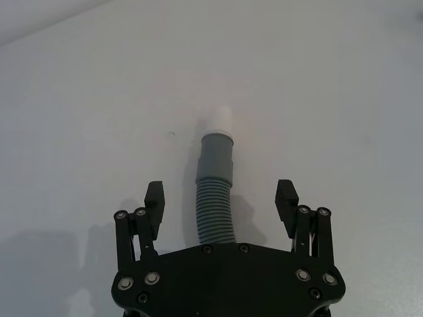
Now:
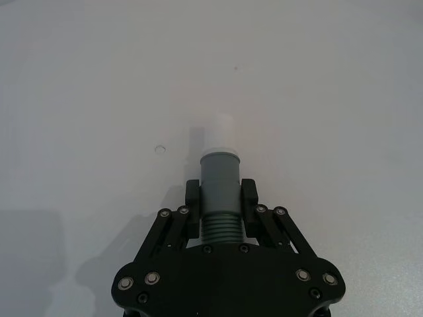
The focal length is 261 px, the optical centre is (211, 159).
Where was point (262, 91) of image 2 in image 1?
[257, 89]
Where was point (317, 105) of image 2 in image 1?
[303, 100]
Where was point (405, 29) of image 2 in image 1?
[385, 35]
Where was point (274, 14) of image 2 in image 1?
[270, 26]
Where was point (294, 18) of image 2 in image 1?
[287, 28]
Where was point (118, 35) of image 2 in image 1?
[139, 47]
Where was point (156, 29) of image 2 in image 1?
[170, 42]
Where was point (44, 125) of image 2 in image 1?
[80, 118]
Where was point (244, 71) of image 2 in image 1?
[242, 74]
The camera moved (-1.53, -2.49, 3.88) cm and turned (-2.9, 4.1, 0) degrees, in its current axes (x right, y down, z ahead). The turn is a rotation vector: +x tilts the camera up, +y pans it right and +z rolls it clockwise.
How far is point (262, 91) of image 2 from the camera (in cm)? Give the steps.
In image 1: (257, 89)
Lens distortion: small
Without the rotation = (257, 89) rotated by (2.9, -4.1, 0) degrees = (238, 75)
Disparity in x = 238 - 262 = -24 px
Pixels from centre = 238 - 211 = 27 px
Depth = (focal length × move right - pixels from centre × move ahead) / disparity = (261 × (-1.53) - 27 × 3.88) / (-24) = (-399.33 - 104.76) / (-24) = -504.09 / (-24) = 21.0 cm
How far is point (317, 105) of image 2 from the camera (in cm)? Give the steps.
In image 1: (303, 100)
Lens distortion: small
Without the rotation = (303, 100) rotated by (2.9, -4.1, 0) degrees = (283, 87)
Disparity in x = 283 - 317 = -34 px
Pixels from centre = 283 - 211 = 72 px
Depth = (focal length × move right - pixels from centre × move ahead) / disparity = (261 × (-1.53) - 72 × 3.88) / (-34) = (-399.33 - 279.36) / (-34) = -678.69 / (-34) = 20.0 cm
